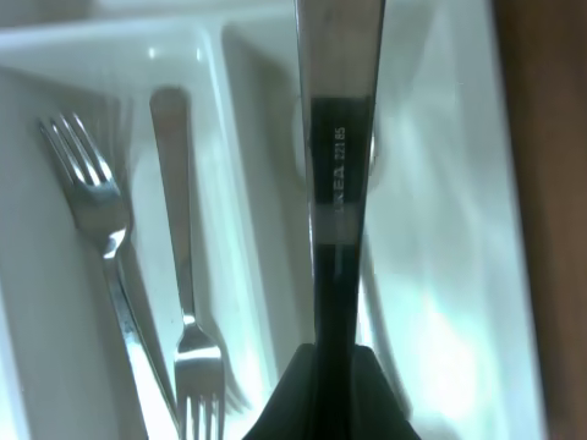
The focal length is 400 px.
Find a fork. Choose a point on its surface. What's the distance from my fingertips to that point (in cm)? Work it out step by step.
Where the fingertips would meet: pixel (330, 364), depth: about 9.5 cm
Fork: pixel (201, 385), depth: about 21.2 cm
Forward = object depth - fingertip depth = 21.2 - 9.5 = 11.7 cm
Right of the fingertips: about -7.0 cm
Down from the fingertips: about 5.5 cm
Distance = sqrt(forward^2 + right^2 + down^2) = sqrt(11.7^2 + (-7.0)^2 + 5.5^2) = 14.7 cm
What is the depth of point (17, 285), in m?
0.167
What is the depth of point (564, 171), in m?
0.235
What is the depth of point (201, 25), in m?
0.167
